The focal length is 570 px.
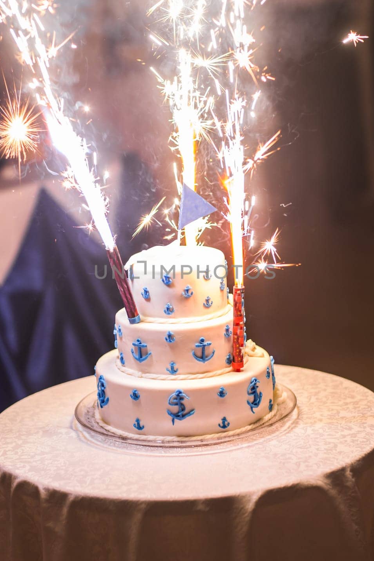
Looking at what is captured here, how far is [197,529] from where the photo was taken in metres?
1.54

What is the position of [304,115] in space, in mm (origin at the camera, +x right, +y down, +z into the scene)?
(588, -824, 2850)

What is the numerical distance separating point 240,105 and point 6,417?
1.88m

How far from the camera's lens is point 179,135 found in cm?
288

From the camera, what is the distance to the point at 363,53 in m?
2.77

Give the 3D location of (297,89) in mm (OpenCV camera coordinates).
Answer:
(549, -952, 2840)

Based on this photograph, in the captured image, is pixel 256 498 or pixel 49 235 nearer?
pixel 256 498

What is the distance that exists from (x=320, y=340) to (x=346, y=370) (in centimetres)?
21

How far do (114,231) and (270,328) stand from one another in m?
0.97

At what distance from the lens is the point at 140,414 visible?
6.61 ft

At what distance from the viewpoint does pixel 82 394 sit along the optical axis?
2513mm

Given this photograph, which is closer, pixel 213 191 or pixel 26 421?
pixel 26 421

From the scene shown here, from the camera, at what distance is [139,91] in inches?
114

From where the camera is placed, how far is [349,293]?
9.70ft

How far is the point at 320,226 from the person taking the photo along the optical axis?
115 inches

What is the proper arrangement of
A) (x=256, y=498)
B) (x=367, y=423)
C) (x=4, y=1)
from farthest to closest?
(x=4, y=1) > (x=367, y=423) > (x=256, y=498)

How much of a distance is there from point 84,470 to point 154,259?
785mm

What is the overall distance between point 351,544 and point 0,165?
2.24m

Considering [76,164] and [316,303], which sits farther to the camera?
[316,303]

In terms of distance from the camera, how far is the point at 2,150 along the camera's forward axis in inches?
110

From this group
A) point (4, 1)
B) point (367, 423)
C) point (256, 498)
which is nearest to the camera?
point (256, 498)

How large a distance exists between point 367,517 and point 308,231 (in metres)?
1.54

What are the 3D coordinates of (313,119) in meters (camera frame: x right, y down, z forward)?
(0.63, -0.80, 2.84)
